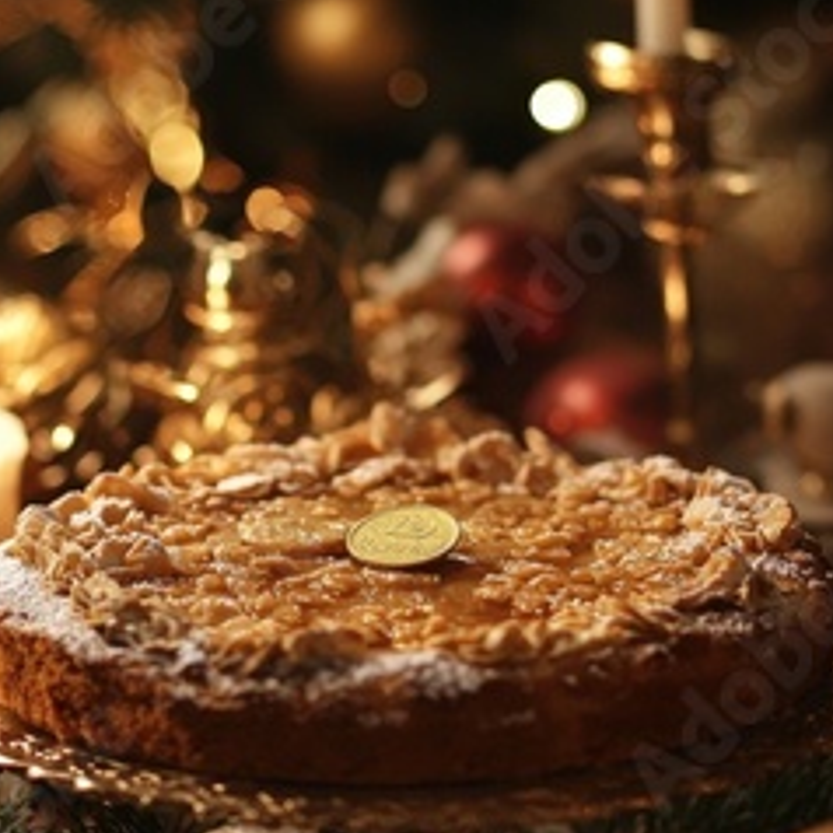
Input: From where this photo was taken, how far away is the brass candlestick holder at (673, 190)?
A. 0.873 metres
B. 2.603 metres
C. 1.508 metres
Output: C
